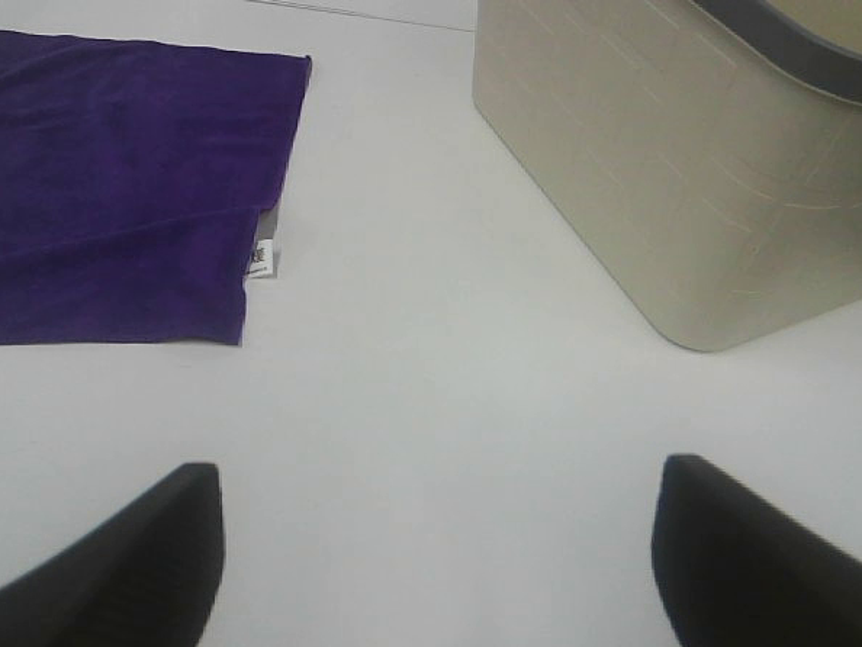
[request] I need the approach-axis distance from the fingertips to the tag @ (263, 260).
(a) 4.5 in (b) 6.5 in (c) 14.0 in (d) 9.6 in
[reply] (c) 14.0 in
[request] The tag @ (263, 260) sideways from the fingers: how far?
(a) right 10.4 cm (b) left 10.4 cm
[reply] (b) left 10.4 cm
